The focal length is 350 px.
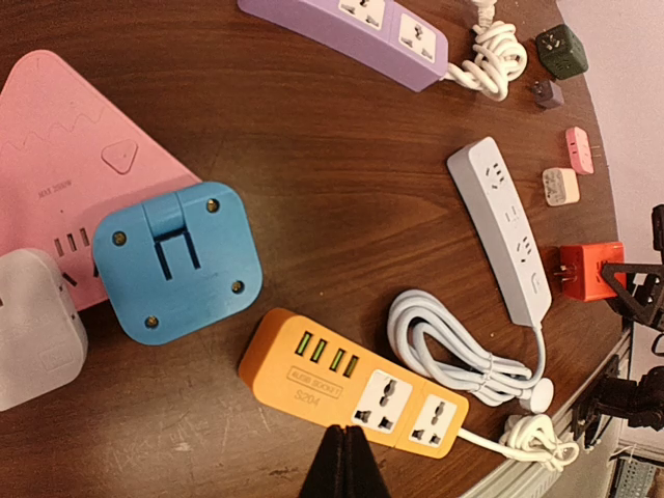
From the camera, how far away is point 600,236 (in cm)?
44.4

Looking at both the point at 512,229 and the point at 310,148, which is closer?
the point at 310,148

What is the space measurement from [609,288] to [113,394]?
44.2 cm

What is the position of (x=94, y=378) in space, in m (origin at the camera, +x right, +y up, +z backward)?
(-0.128, -0.062, -0.143)

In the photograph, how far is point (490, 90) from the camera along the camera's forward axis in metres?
0.26

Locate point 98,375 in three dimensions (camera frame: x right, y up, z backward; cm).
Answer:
(-12.6, -6.0, -14.4)

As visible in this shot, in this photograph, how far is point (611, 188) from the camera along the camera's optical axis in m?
0.50

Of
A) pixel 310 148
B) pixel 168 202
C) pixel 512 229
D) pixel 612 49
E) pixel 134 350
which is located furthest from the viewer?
pixel 612 49

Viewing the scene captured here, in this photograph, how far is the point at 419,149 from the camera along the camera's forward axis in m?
0.25

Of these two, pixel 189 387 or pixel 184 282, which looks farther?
pixel 189 387

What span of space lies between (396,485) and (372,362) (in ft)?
0.43

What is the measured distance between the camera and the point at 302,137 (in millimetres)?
207

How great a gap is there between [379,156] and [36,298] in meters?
0.22

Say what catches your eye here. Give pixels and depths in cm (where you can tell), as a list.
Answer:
- white power strip (500, 223): 25.7 cm
- white rounded plug (31, 327)
- dark wooden table (311, 156): 21.0 cm
- purple power strip (353, 26): 19.5 cm
- long orange power strip (353, 384): 18.2 cm

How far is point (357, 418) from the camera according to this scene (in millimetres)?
184

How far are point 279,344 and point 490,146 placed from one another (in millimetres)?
221

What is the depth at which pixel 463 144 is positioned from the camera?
0.919 feet

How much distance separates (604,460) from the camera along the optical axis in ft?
1.63
